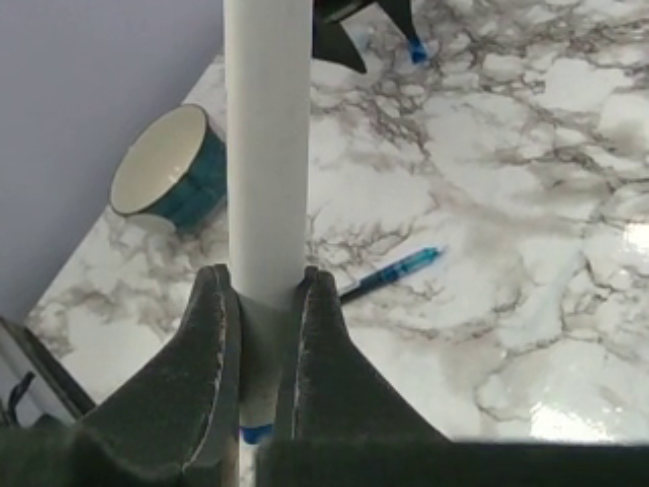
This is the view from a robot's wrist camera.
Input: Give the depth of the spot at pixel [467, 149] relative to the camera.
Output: Roughly 53.9 cm.
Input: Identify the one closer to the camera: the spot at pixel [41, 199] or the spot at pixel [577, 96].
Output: The spot at pixel [577, 96], by the look of it.
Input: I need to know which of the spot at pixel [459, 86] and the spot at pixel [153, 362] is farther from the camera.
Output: The spot at pixel [459, 86], it's more distant.
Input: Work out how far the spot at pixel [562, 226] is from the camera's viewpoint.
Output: Roughly 46.0 cm from the viewpoint.
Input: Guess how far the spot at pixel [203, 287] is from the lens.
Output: Roughly 13.2 cm from the viewpoint.
